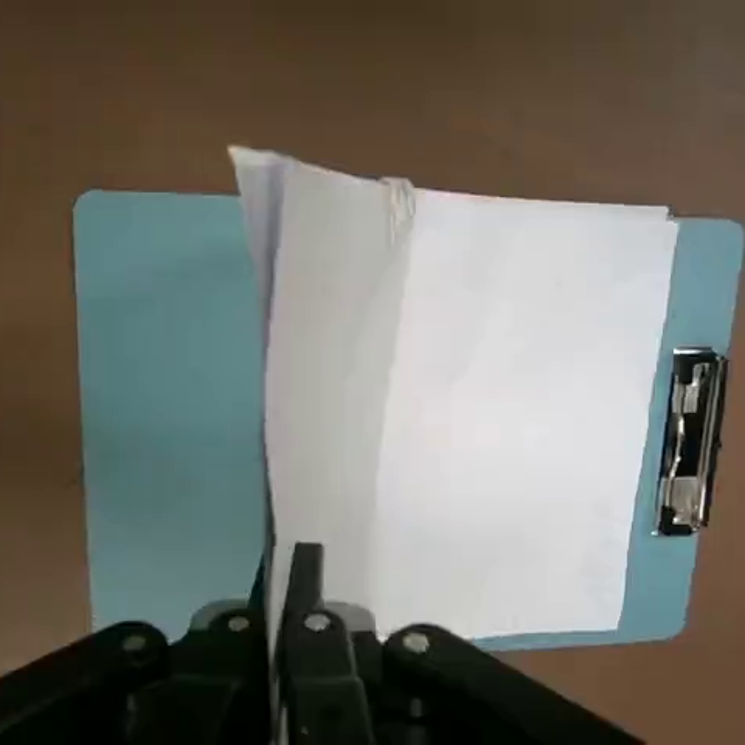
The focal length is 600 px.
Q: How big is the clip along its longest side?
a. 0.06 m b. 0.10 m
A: b
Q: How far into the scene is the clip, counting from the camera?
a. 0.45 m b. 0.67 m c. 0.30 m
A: c
